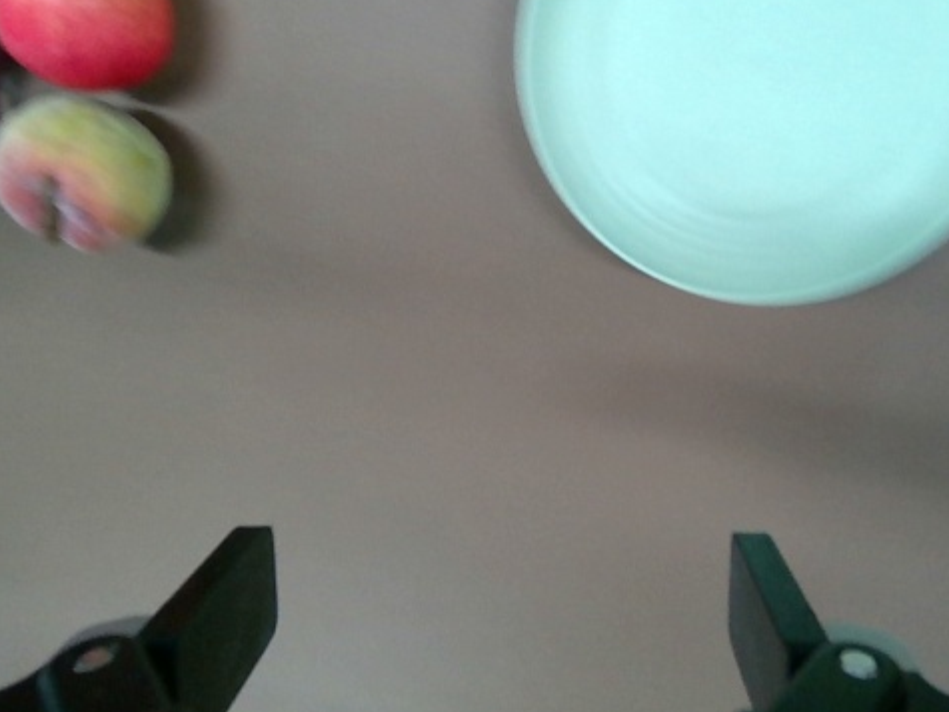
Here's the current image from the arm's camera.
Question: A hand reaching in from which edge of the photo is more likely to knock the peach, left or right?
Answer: left

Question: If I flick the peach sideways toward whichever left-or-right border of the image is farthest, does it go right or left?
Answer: right

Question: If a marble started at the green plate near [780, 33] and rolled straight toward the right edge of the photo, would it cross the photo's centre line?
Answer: no

